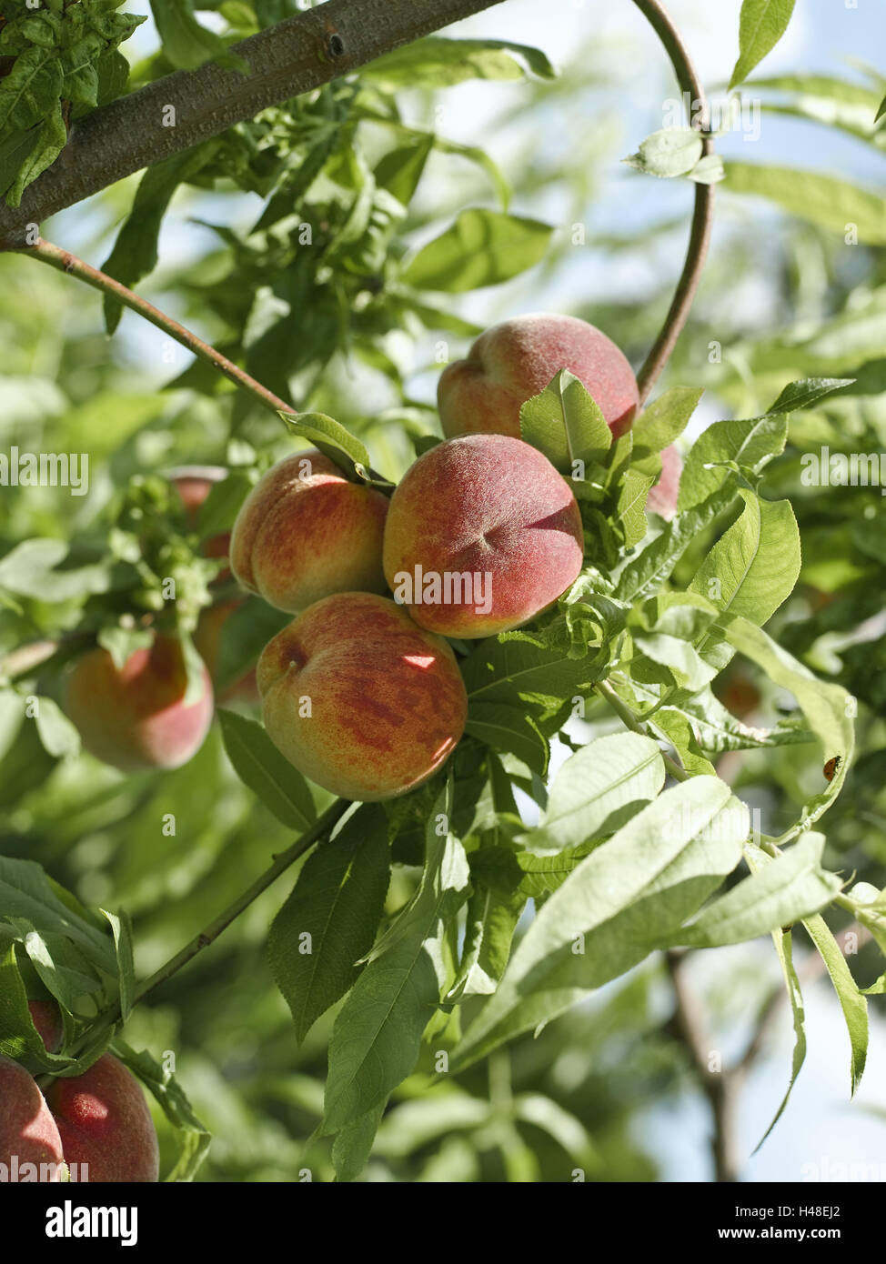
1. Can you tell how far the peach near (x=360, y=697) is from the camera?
~0.598 m
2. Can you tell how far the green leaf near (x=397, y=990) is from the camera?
~0.578 m
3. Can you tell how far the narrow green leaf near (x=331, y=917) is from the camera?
~0.630 m
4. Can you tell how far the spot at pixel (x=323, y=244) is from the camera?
~0.805 m
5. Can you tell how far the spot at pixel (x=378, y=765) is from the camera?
~0.596 m
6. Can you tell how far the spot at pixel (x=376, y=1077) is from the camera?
~0.569 m
